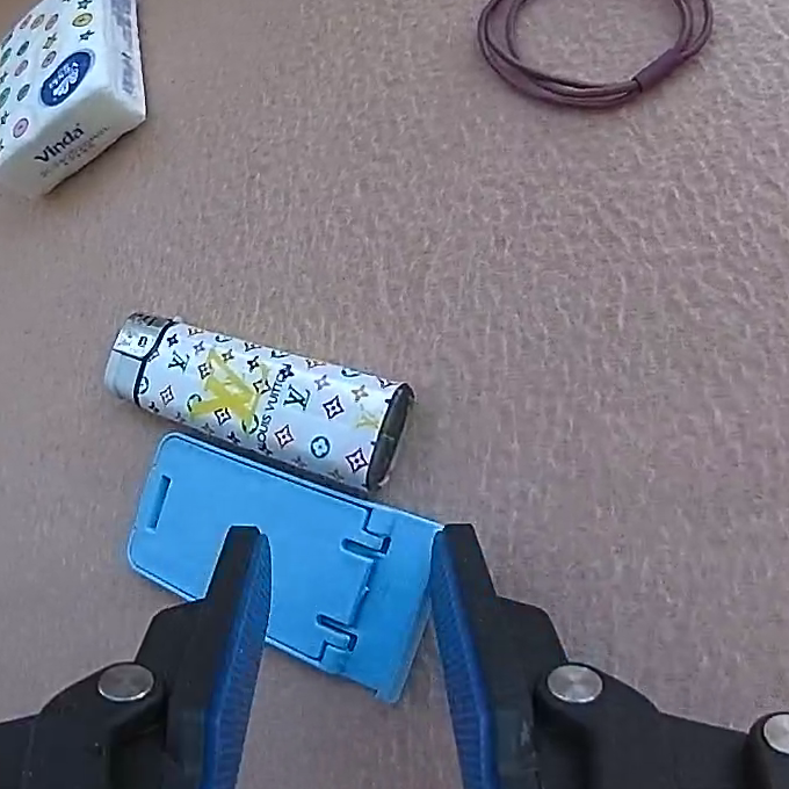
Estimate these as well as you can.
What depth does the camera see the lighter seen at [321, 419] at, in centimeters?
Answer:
roughly 14.4 cm
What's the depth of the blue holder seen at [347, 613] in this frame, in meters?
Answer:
roughly 0.137 m
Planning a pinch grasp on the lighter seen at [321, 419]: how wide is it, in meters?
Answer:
roughly 0.023 m
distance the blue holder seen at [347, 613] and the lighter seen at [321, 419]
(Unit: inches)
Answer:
roughly 1.6 in
